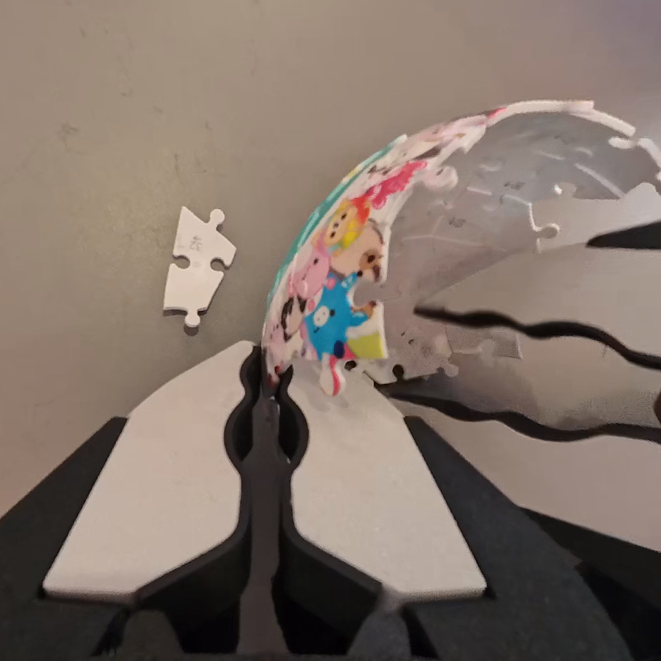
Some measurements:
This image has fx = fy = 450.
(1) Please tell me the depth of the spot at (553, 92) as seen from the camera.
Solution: 26.5 centimetres
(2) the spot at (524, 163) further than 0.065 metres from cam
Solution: yes
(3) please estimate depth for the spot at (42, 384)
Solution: 14.5 centimetres
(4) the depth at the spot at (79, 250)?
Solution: 15.9 centimetres
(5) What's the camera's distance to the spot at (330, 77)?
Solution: 21.5 centimetres
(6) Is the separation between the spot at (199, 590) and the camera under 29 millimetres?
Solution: no
